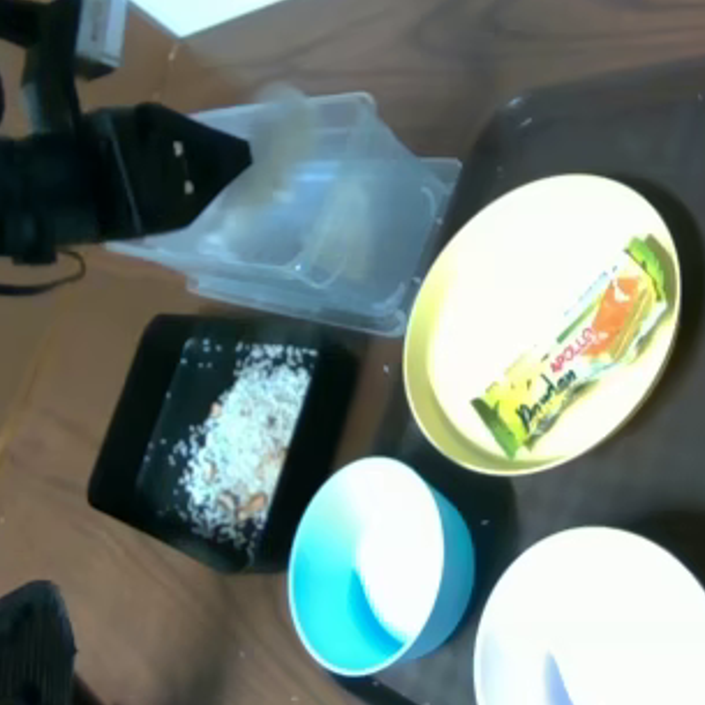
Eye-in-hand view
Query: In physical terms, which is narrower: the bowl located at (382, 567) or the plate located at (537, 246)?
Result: the bowl
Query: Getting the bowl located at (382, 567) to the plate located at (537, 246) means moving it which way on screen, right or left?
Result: right
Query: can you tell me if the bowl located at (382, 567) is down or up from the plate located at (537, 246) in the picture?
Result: down
